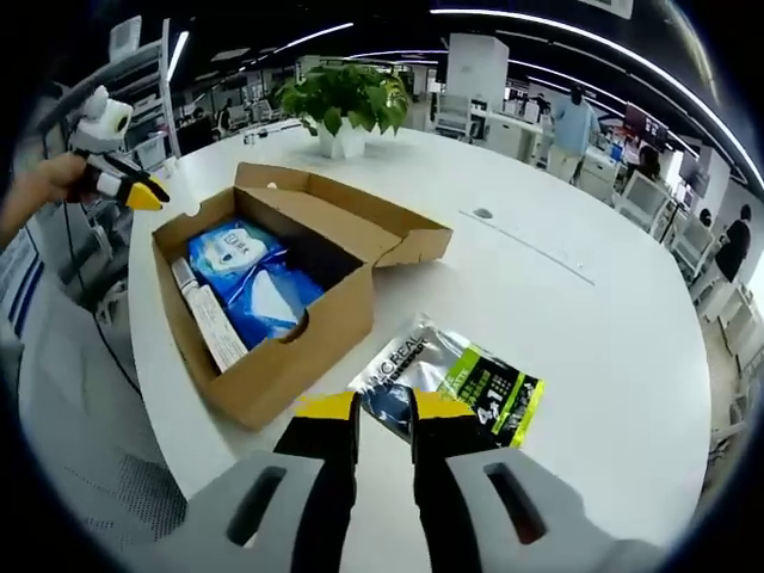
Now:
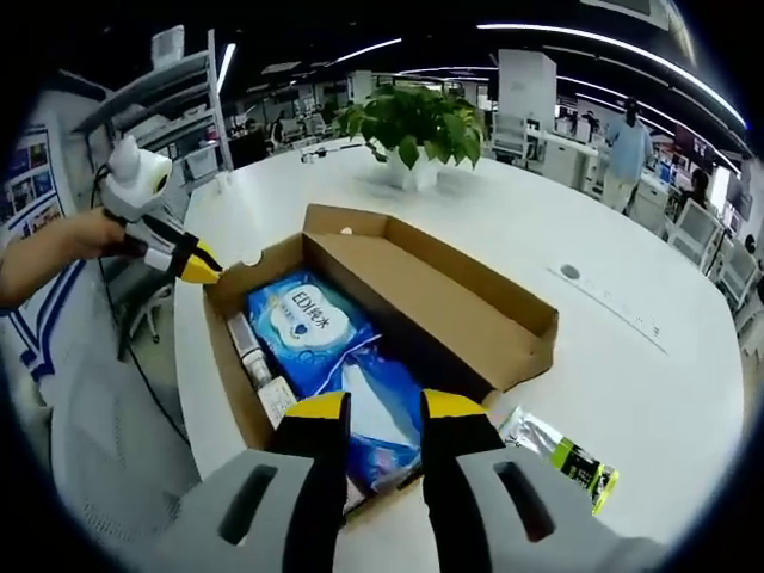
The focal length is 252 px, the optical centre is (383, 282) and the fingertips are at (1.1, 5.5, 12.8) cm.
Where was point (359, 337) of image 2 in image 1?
[270, 253]
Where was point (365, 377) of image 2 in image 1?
[270, 278]
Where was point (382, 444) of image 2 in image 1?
[279, 323]
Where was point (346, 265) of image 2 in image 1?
[264, 201]
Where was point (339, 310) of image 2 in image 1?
[259, 241]
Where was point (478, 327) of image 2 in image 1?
[369, 239]
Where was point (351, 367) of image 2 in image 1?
[260, 272]
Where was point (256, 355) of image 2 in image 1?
[192, 285]
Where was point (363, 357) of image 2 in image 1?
[271, 266]
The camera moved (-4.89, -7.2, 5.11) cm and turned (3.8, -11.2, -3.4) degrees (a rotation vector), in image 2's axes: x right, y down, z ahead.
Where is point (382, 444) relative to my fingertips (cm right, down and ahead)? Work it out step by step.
In image 1: (279, 323)
Lens distortion: too large to triangulate
Depth by eye ≈ 15.0 cm
Right of the camera ≈ 0.0 cm
Down from the camera ≈ 11.4 cm
Offset = (right, down, depth) − fingertips = (0.0, 11.4, 15.0) − (1.1, 5.5, 12.8) = (-1.1, 5.9, 2.2) cm
Between the fingers? no
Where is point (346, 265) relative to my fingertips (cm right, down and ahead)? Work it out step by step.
In image 1: (264, 201)
Lens distortion: too large to triangulate
Depth by eye ≈ 25.5 cm
Right of the camera = (x − centre x) × depth / focal length = (346 − 383) × 25.5 / 252 = -3.7 cm
Down from the camera = (y − centre y) × depth / focal length = (265 − 282) × 25.5 / 252 = -1.7 cm
Offset = (right, down, depth) − fingertips = (-3.7, -1.7, 25.5) − (1.1, 5.5, 12.8) = (-4.8, -7.2, 12.7) cm
Between the fingers? no
